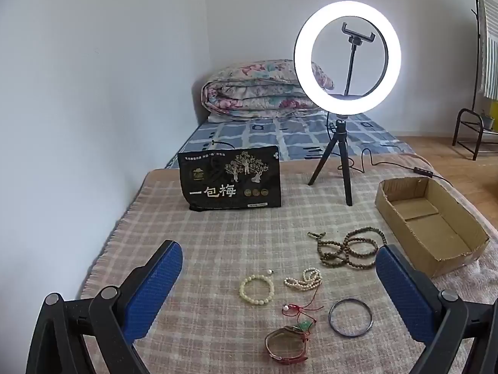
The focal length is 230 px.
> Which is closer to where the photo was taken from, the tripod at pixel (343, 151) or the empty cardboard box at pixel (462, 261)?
empty cardboard box
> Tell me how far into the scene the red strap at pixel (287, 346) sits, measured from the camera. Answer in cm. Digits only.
26.5
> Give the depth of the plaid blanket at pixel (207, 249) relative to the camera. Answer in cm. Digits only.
43.7
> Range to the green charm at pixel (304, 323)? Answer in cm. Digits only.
29.6
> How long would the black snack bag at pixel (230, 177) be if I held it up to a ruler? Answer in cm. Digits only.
23.5
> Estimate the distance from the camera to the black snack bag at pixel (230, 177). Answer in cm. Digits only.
53.0
